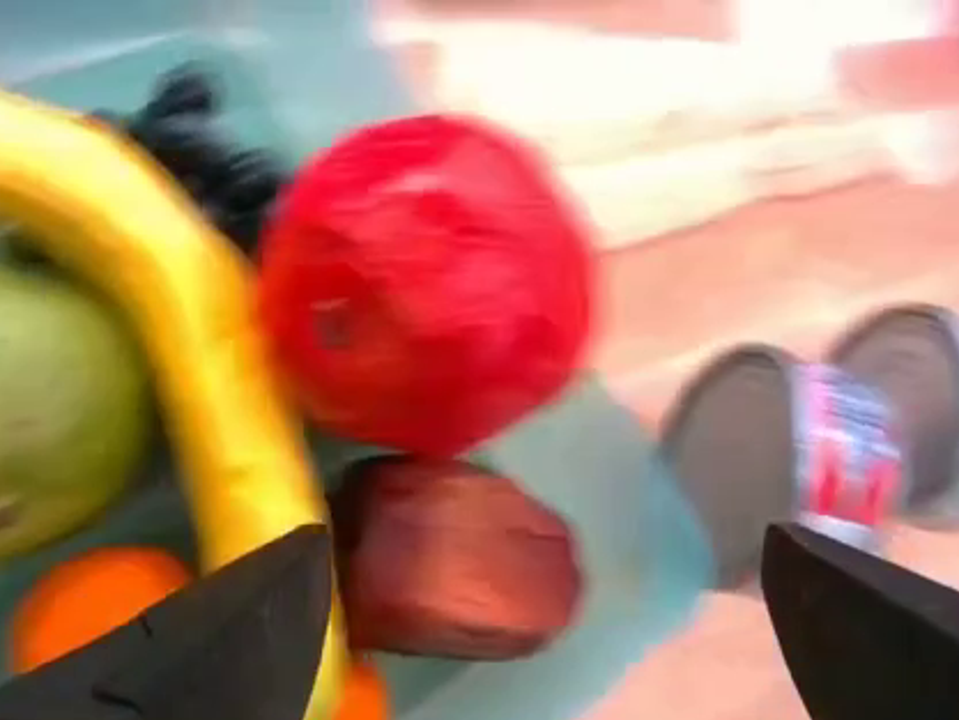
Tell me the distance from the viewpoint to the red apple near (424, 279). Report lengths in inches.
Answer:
6.0 inches
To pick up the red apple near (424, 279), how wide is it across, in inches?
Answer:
3.0 inches
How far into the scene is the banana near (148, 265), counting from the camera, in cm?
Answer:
17.3 centimeters
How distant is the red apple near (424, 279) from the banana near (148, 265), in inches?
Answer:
2.7 inches
